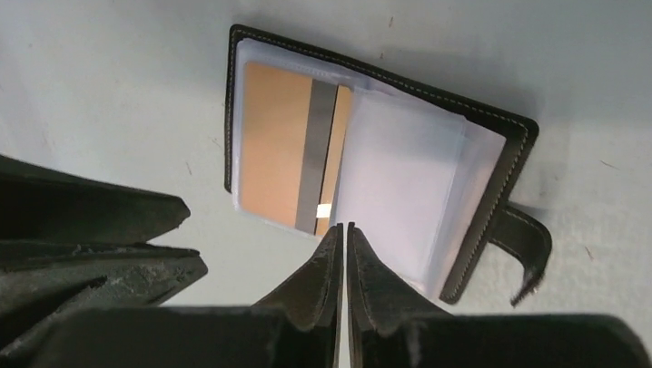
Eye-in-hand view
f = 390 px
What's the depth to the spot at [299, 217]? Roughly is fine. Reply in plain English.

The camera is separated from the spot at [299, 217] by 22 centimetres.

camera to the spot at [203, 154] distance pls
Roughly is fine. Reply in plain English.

The photo places the spot at [203, 154] at a depth of 27 centimetres.

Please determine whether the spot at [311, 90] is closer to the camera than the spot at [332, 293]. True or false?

false

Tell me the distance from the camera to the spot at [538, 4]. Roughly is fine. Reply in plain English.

Along the camera's viewing axis, the spot at [538, 4] is 14 centimetres out.

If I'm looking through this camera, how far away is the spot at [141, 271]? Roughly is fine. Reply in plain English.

Measured from the camera, the spot at [141, 271] is 14 centimetres away.

